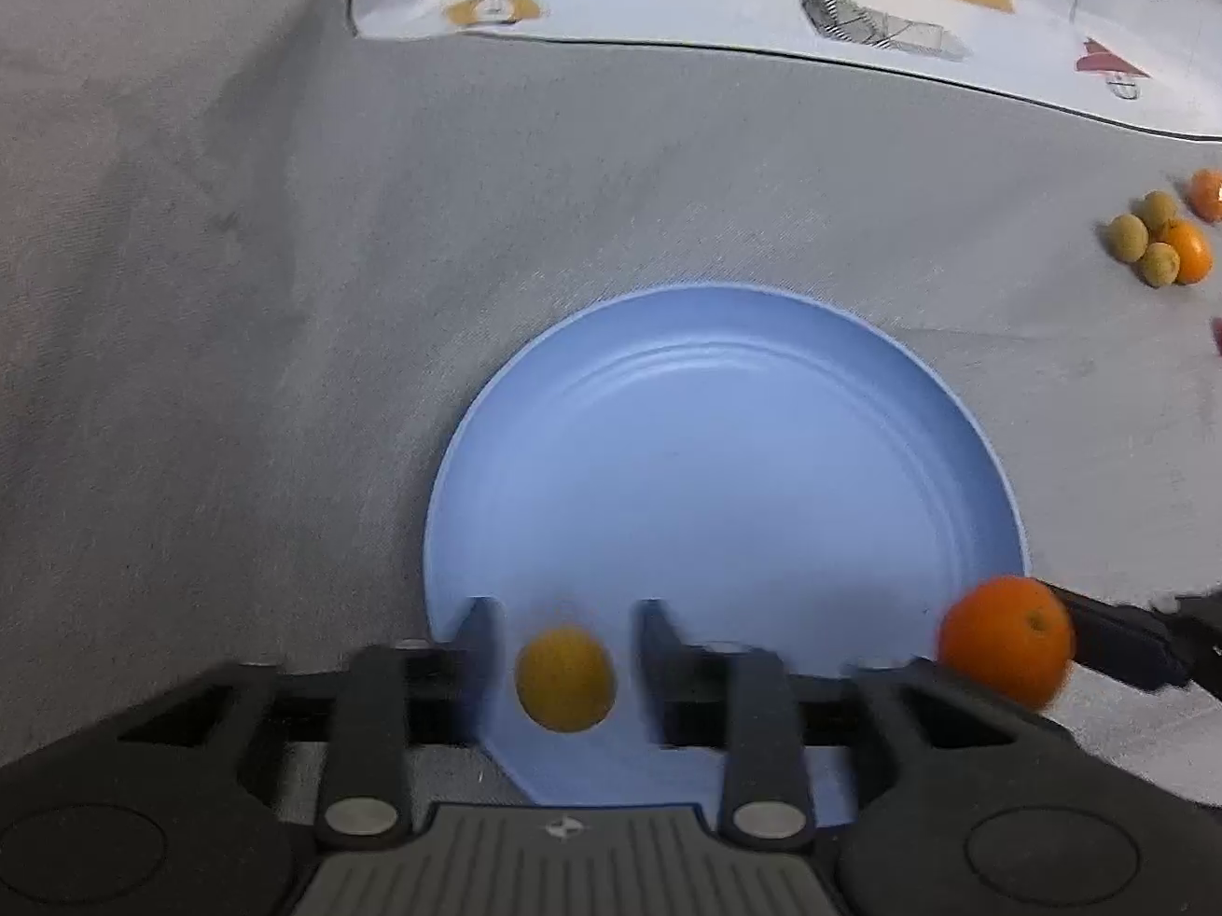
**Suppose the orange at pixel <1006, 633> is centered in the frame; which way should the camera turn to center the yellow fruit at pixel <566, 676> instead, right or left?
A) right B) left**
B

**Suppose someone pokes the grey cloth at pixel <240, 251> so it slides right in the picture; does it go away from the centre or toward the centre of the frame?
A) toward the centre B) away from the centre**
A

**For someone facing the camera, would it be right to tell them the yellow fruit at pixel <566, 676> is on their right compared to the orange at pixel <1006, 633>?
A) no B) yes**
B

